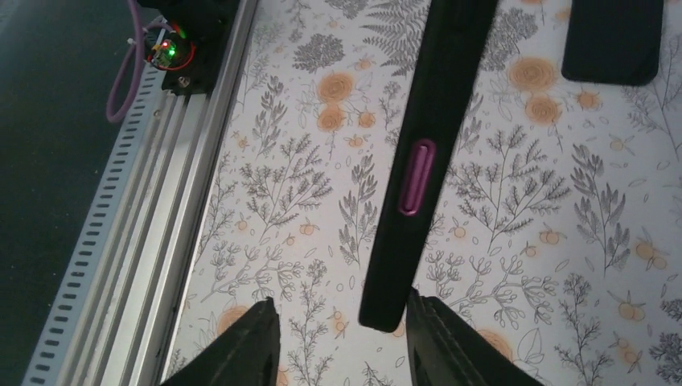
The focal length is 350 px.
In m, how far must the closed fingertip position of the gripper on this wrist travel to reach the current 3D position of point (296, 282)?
0.220

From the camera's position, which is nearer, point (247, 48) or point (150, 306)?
point (150, 306)

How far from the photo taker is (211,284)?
12.87 inches

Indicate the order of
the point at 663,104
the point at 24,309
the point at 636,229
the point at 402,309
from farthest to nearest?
the point at 24,309 > the point at 663,104 > the point at 636,229 > the point at 402,309

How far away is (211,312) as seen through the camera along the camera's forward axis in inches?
12.45

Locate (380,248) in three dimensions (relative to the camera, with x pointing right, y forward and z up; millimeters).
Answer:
(10, 89, -14)

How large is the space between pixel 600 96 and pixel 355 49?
0.245 metres

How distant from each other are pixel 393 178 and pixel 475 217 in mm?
233

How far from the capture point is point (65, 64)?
0.512 m

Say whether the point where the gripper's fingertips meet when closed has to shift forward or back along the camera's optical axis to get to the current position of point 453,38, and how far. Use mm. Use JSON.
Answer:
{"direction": "back", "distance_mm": 28}

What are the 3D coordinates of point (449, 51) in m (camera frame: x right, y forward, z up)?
(0.021, 0.068, 0.029)

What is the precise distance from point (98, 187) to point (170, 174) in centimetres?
9.6

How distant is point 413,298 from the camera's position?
0.314ft

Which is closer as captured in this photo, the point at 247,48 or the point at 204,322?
the point at 204,322

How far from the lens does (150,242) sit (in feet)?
1.171

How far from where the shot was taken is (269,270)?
31.7 centimetres

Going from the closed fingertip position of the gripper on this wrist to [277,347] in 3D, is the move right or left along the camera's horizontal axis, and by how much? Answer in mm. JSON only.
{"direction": "left", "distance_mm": 20}

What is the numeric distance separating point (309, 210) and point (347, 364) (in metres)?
0.138

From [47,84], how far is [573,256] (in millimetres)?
690

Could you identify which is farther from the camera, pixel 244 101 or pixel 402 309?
pixel 244 101

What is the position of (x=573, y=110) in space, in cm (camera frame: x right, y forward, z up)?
(20.6, 30.5, 7.6)

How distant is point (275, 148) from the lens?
1.207 ft

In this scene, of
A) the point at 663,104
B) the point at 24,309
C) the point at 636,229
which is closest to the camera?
the point at 636,229

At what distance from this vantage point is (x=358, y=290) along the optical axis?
11.49 inches

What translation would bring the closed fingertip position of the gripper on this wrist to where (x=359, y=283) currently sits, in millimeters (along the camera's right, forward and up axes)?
(12, 198, -40)

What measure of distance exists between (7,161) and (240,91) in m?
0.337

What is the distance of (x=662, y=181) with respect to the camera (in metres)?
0.267
